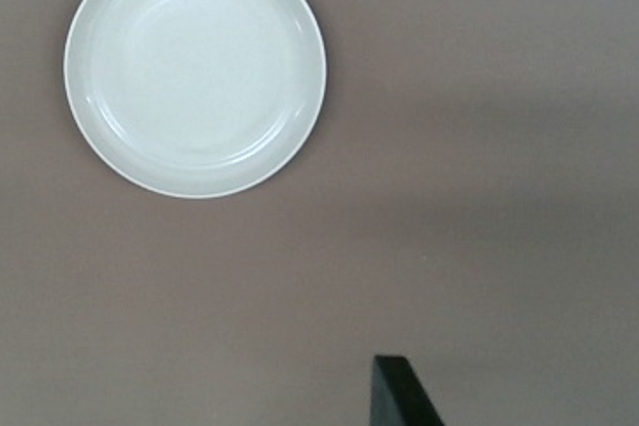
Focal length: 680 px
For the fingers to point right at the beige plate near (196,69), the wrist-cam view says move up.
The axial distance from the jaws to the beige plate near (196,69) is 384 mm.
